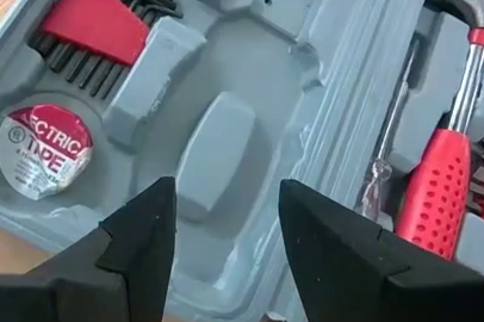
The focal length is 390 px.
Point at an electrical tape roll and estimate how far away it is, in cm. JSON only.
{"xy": [49, 149], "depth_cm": 13.9}
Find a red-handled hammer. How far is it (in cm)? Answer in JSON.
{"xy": [461, 106], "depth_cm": 16.8}
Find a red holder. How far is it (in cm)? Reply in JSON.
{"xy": [97, 18], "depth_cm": 14.6}
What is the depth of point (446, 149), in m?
0.159
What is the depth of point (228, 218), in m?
0.152
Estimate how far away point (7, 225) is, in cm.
13.1
